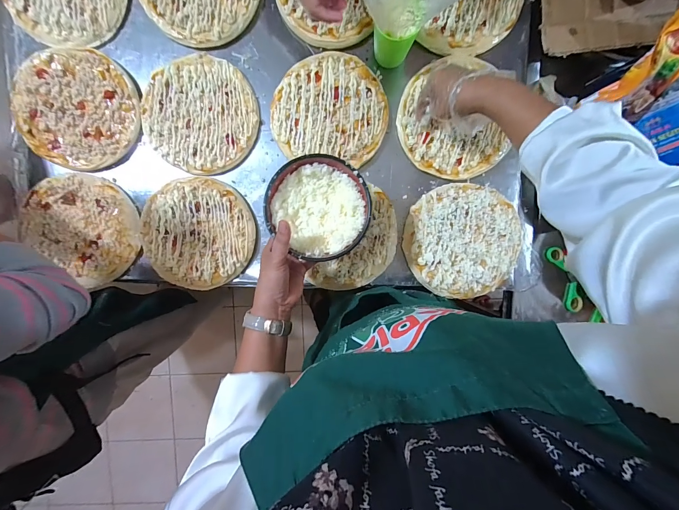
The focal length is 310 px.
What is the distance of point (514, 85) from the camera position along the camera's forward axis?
1.179 ft

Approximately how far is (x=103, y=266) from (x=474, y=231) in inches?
26.50

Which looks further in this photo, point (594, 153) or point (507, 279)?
point (507, 279)

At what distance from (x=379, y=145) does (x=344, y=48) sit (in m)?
0.183

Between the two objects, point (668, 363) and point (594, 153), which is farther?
point (594, 153)

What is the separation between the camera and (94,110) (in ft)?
1.799

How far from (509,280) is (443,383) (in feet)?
1.523

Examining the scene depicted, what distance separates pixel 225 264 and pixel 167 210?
14.5cm

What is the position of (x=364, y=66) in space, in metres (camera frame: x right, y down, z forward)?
(0.045, -0.334, 0.551)

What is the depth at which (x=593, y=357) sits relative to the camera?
20.4 centimetres

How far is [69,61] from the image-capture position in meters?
0.540

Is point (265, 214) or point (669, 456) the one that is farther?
point (265, 214)

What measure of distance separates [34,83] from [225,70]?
32.6 cm

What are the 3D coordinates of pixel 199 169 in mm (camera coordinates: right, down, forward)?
(-255, -156, 566)

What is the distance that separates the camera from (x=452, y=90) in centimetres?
41.0

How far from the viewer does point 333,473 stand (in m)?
0.157

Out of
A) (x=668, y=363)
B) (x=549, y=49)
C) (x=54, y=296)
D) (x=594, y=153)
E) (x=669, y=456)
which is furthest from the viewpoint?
(x=549, y=49)

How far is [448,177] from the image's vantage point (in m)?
0.558

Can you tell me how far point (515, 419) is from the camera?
0.162 metres

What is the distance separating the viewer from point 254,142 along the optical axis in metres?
0.572

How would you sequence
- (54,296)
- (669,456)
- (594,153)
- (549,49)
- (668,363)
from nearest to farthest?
(669,456)
(668,363)
(594,153)
(54,296)
(549,49)

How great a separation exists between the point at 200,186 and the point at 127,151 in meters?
0.150

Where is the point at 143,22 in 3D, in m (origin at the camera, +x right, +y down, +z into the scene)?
(-0.352, -0.418, 0.558)
